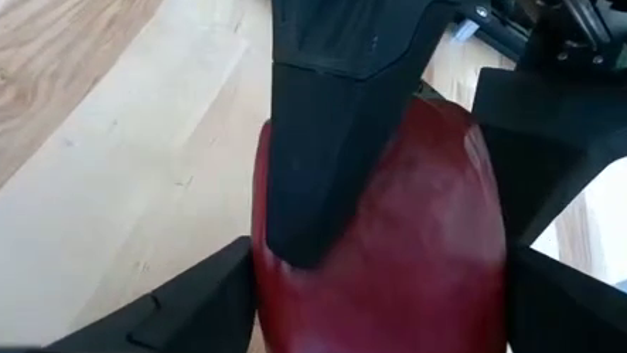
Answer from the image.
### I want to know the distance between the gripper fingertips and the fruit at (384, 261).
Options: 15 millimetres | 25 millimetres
25 millimetres

